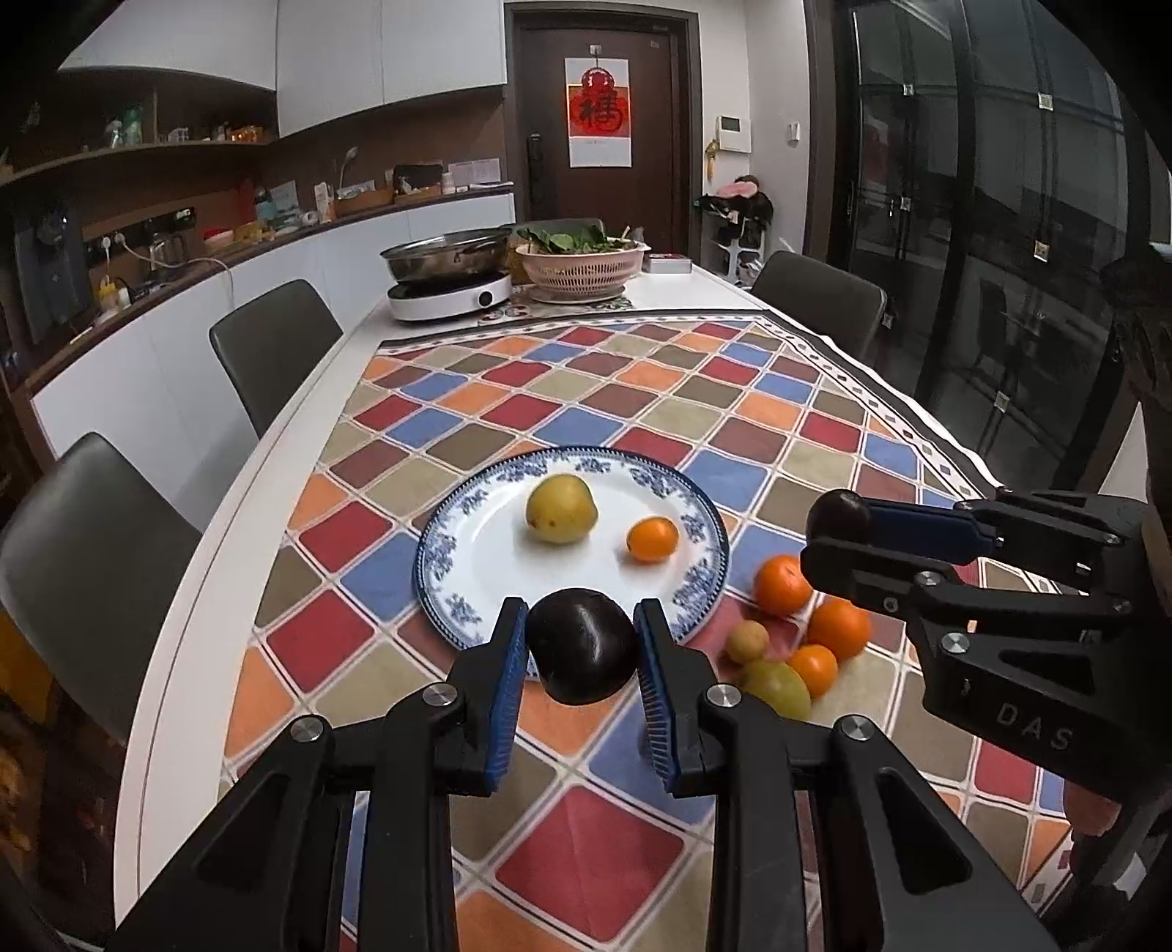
Input: What is the direct line distance between the yellow-green round fruit at <559, 510> and the blue-and-white plate at <477, 556>? A rough figure will do.
Output: 7 cm.
Input: Grasp planning: width of the yellow-green round fruit at <559, 510>? A rough figure will do.
Output: 5 cm.
Input: What is the distance between the camera and the small orange at <840, 626>? A rough figure will do.
Output: 22 cm.
